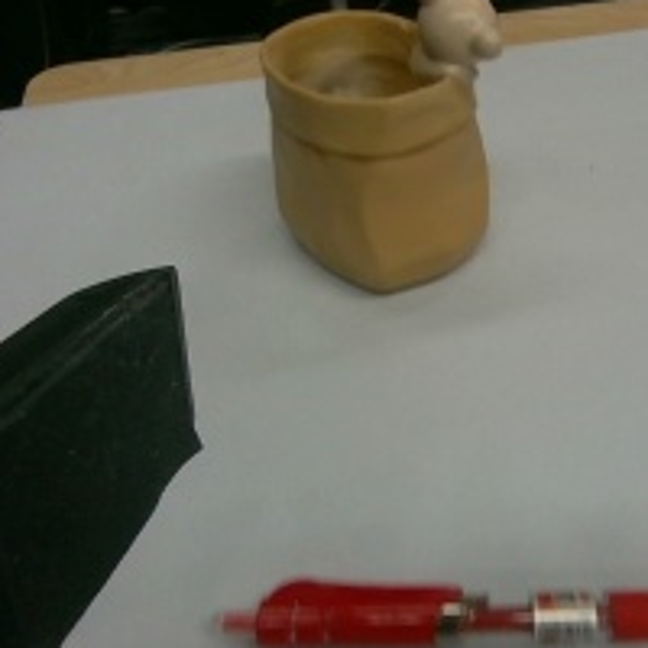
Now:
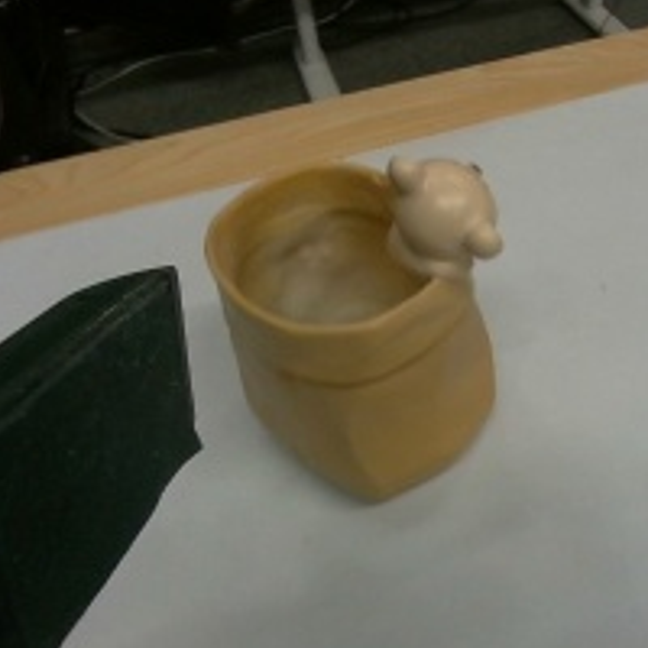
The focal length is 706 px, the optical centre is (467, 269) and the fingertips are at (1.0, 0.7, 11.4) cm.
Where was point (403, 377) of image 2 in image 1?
[413, 162]
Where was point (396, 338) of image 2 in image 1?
[410, 119]
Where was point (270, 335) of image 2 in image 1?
[305, 107]
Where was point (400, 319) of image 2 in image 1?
[414, 102]
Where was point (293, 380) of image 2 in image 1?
[322, 154]
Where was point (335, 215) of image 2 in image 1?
[366, 61]
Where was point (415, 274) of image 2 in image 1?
[429, 78]
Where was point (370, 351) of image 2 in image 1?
[388, 124]
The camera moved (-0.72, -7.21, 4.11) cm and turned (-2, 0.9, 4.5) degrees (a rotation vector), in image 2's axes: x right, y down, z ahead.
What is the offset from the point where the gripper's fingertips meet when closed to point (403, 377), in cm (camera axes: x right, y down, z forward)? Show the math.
Match in image 1: (413, 162)
Lens distortion: small
Corrected for the turn = (413, 162) rotated by (2, -0.9, -4.5) degrees = (392, 142)
Parallax in y = 142 - 377 = -235 px
Pixels from centre = 142 - 269 = -127 px
Depth = (focal length * move down - pixels from centre * move ahead) / parallax = (706 * (-7.21) - (-127) * 4.11) / (-235) = (-5090.26 - (-521.97)) / (-235) = -4568.29 / (-235) = 19.4 cm
Right of the camera = (x - centre x) * depth / focal length = (403 - 467) * 19.4 / 706 = -1.8 cm
Down from the camera = (y - centre y) * depth / focal length = (377 - 269) * 19.4 / 706 = 3.0 cm
From the fingertips = (right, down, depth) - fingertips = (-1.8, 3.0, 19.4) - (1.0, 0.7, 11.4) = (-2.8, 2.3, 8.0) cm
Between the fingers? no
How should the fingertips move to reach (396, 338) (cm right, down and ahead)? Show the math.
Match in image 1: (410, 119)
Lens distortion: small
Corrected for the turn = (410, 119) rotated by (2, -0.9, -4.5) degrees = (386, 98)
Parallax in y = 98 - 338 = -240 px
Pixels from centre = 98 - 269 = -171 px
Depth = (focal length * move down - pixels from centre * move ahead) / parallax = (706 * (-7.21) - (-171) * 4.11) / (-240) = (-5090.26 - (-702.81)) / (-240) = -4387.45 / (-240) = 18.3 cm
Right of the camera = (x - centre x) * depth / focal length = (396 - 467) * 18.3 / 706 = -1.8 cm
Down from the camera = (y - centre y) * depth / focal length = (338 - 269) * 18.3 / 706 = 1.8 cm
From the fingertips = (right, down, depth) - fingertips = (-1.8, 1.8, 18.3) - (1.0, 0.7, 11.4) = (-2.8, 1.1, 6.9) cm
Between the fingers? no
